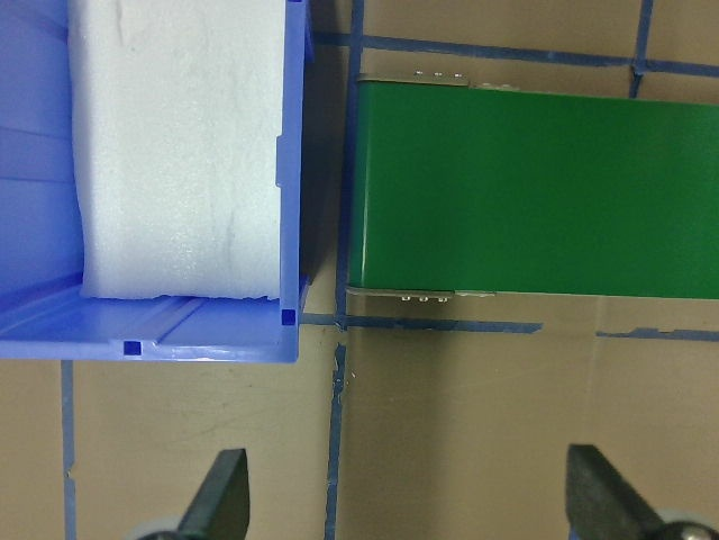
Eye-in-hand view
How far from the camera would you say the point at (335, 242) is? Somewhere near 46 centimetres.
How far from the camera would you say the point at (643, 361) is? Somewhere near 49 centimetres.
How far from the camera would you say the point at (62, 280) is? Somewhere near 40 centimetres.
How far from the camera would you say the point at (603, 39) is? Somewhere near 45 centimetres.
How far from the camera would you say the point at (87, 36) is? Somewhere near 40 centimetres.
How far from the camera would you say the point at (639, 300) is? Somewhere near 48 centimetres.
